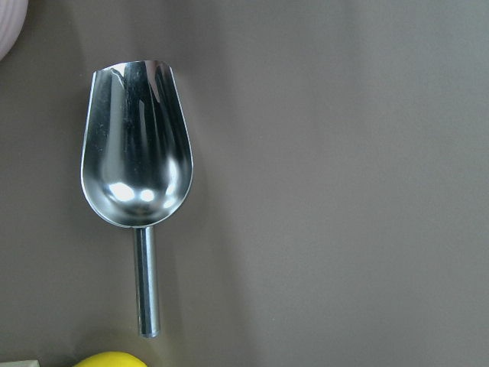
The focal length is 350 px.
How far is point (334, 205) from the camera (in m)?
0.329
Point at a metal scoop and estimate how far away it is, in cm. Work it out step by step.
Pixel: (136, 156)
Endpoints: (86, 198), (184, 198)
Size in pixels = 184 − 86 = 98 px
Actual size ≈ 8.3 cm
Distance = focal length × actual size / size in pixels = 350 × 8.3 / 98 = 29.6 cm
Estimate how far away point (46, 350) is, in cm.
37.5
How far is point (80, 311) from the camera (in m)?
0.365
